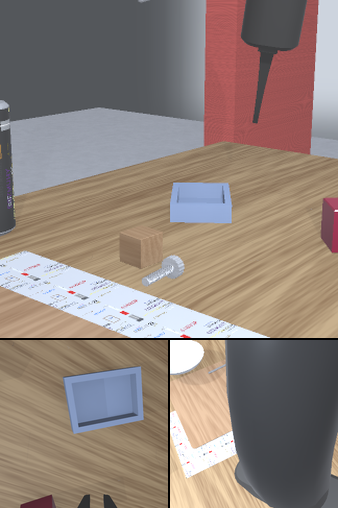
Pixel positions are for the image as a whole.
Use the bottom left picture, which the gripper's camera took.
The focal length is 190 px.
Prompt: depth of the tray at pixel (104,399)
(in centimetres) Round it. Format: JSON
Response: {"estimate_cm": 24}

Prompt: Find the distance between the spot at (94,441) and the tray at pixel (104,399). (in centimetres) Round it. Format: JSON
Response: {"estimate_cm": 6}

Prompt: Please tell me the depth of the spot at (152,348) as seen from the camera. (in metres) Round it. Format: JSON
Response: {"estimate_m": 0.24}

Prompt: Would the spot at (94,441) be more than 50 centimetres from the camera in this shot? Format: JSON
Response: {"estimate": false}

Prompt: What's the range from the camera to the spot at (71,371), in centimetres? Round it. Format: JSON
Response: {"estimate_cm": 23}

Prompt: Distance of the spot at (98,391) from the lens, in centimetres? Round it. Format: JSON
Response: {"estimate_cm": 24}

